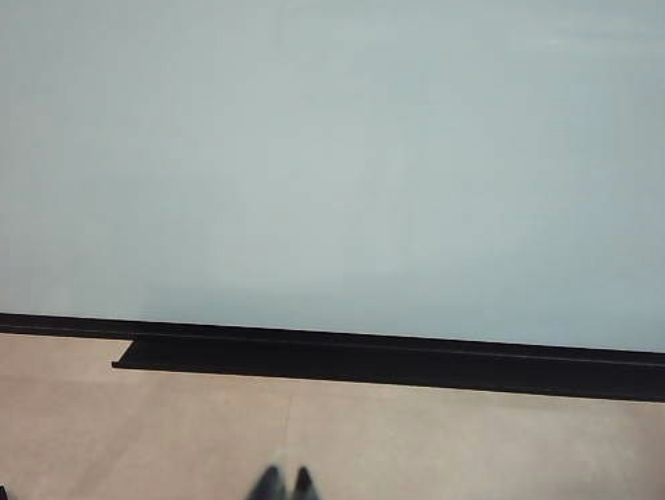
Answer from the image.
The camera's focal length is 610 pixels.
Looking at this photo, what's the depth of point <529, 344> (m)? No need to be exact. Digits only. 0.41
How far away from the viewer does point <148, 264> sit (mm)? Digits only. 404
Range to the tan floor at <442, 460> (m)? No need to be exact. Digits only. 0.33
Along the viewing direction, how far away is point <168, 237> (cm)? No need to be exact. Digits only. 39
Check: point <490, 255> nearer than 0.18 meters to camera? Nope.
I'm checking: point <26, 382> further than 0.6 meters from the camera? Nope.
